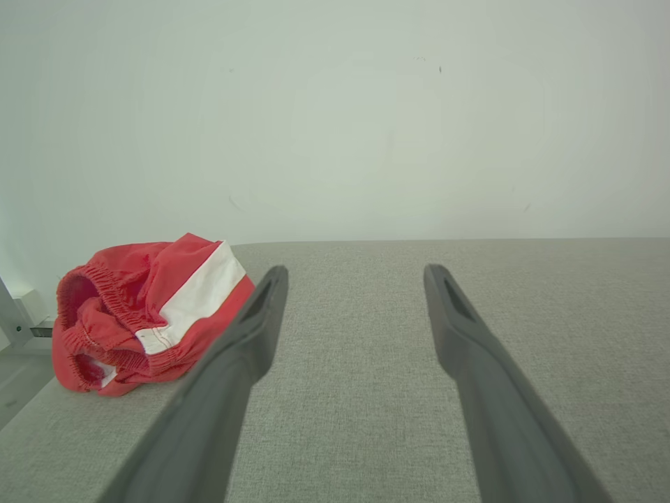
(1) In this photo, does the spot at pixel (x=506, y=277) lie less than 30 in from the point the shot was taken from? Yes or no?
Solution: Yes.
(2) depth from camera for the spot at pixel (x=65, y=297)
Round it.
Solution: 11 in.
(3) Checking: how far is the spot at pixel (x=520, y=170) from my camera right now? Round it.
Solution: 25 in.
